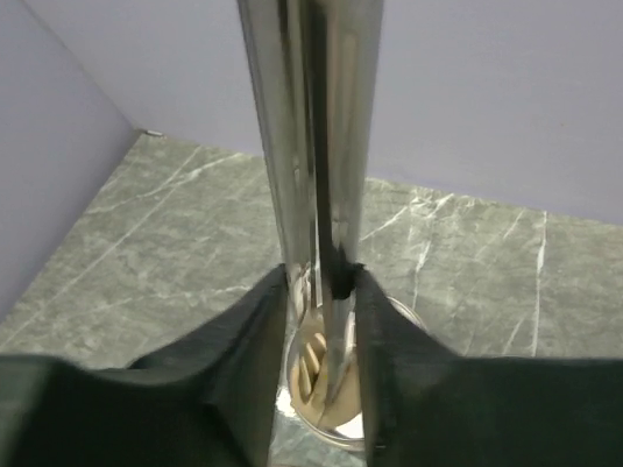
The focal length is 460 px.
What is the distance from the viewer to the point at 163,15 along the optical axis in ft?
1.40

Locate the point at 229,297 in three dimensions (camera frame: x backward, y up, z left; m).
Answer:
(-0.466, -0.064, 0.081)

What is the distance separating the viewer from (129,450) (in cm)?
4.7

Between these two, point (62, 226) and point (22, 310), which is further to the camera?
point (62, 226)

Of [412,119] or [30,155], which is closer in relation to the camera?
[412,119]

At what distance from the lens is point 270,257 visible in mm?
473

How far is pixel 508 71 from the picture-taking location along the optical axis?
0.30 m

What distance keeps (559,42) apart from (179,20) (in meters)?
0.32

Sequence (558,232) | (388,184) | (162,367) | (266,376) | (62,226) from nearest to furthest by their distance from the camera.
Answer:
1. (162,367)
2. (266,376)
3. (558,232)
4. (388,184)
5. (62,226)

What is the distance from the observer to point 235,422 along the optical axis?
0.251ft

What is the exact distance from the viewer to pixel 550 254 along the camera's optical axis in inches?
14.85

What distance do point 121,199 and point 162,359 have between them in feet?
1.86

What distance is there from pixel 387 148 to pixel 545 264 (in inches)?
6.91

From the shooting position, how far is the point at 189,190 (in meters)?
0.56

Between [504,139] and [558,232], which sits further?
[558,232]

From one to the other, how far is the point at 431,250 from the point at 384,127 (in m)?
0.12

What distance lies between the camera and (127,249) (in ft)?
1.80

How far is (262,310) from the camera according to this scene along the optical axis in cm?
10.8

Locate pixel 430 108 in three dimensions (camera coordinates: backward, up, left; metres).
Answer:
(-0.367, 0.102, -0.097)

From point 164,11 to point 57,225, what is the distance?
0.34 m

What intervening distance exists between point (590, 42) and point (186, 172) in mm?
459

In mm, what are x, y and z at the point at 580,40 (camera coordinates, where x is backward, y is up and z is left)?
(-260, 115, -160)

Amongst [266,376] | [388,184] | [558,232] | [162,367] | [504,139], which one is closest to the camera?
[162,367]
